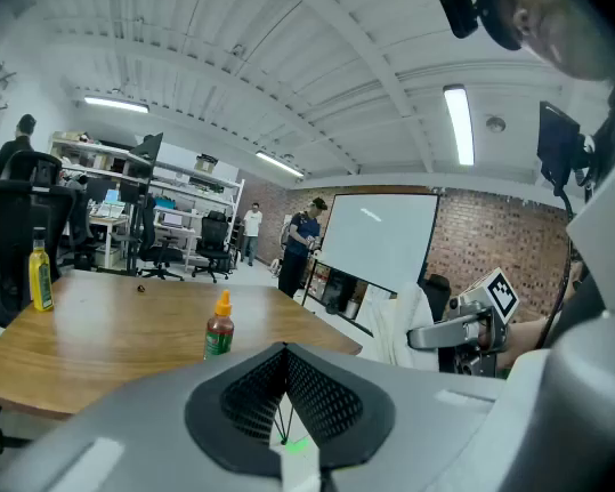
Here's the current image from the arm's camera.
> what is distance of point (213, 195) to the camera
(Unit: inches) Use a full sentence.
Looking through the camera, point (213, 195) is about 121.7 in away.
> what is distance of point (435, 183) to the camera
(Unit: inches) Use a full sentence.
Looking through the camera, point (435, 183) is about 98.8 in away.
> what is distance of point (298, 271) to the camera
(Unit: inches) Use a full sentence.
Looking through the camera, point (298, 271) is about 90.0 in away.
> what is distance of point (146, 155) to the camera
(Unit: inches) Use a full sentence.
Looking through the camera, point (146, 155) is about 46.7 in away.
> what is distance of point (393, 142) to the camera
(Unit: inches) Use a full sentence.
Looking through the camera, point (393, 142) is about 97.5 in away.
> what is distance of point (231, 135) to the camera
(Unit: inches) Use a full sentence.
Looking through the camera, point (231, 135) is about 123.0 in away.
